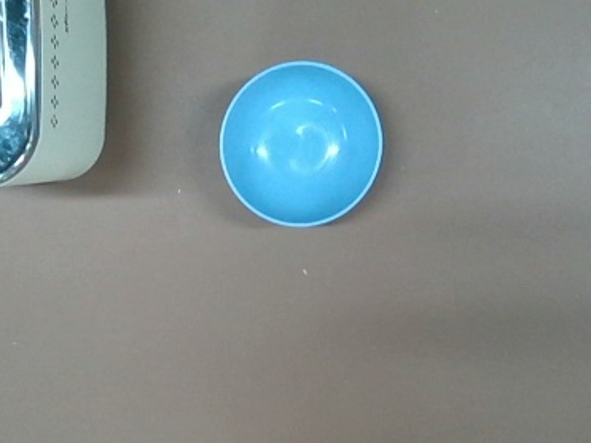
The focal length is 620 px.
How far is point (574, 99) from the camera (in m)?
0.55
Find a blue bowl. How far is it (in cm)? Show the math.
Pixel: (303, 133)
Edges: (301, 62), (301, 225)
Size in pixels = 225 - 62 = 163 px
Physical size ≈ 13.9 cm
Depth = focal length · physical size / size in pixels = 620 · 13.9 / 163 = 52.9 cm
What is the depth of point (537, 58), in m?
0.54
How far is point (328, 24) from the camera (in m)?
0.55
